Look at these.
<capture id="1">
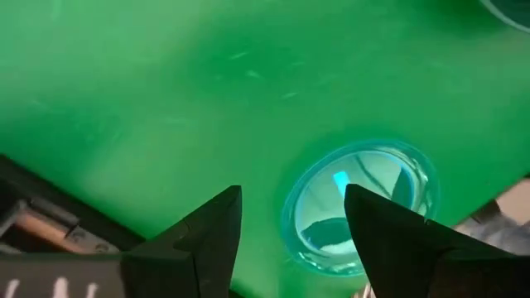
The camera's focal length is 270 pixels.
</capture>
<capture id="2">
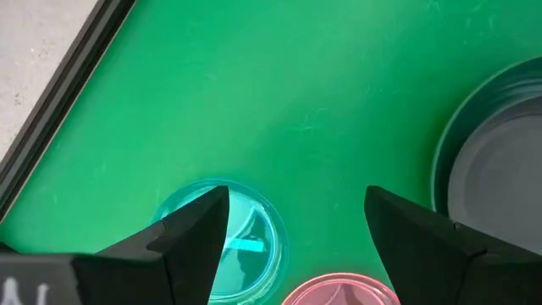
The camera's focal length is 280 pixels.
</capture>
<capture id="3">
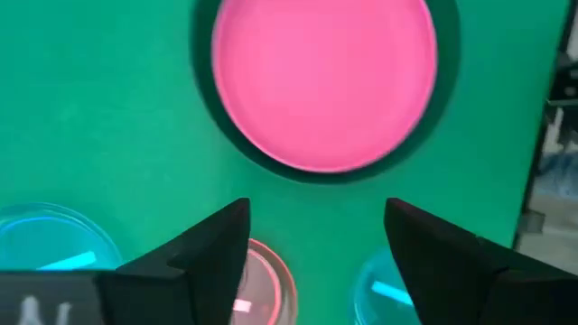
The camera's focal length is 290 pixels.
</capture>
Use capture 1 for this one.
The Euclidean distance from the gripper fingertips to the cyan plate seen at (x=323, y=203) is 17.2 cm.
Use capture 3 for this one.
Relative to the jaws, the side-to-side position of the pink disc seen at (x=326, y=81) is 2.3 cm right.
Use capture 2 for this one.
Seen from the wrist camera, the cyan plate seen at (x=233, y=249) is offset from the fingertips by 5.7 cm left.
